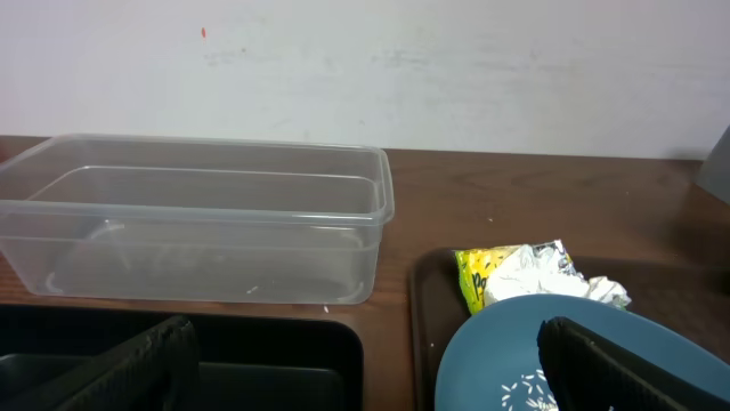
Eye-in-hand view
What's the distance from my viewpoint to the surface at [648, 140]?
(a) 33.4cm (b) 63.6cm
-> (b)
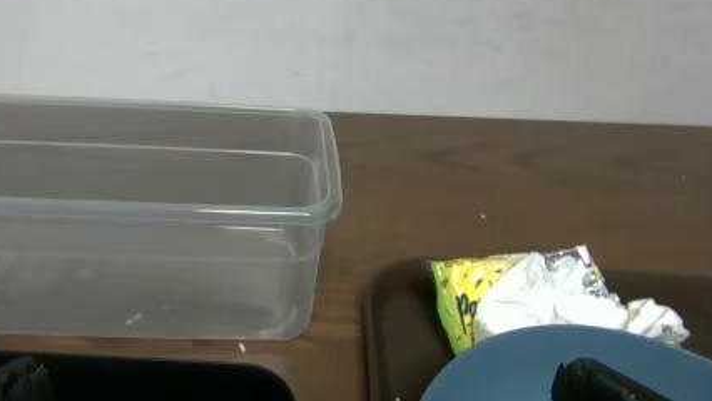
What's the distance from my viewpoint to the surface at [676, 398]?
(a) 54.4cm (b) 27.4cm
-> (b)
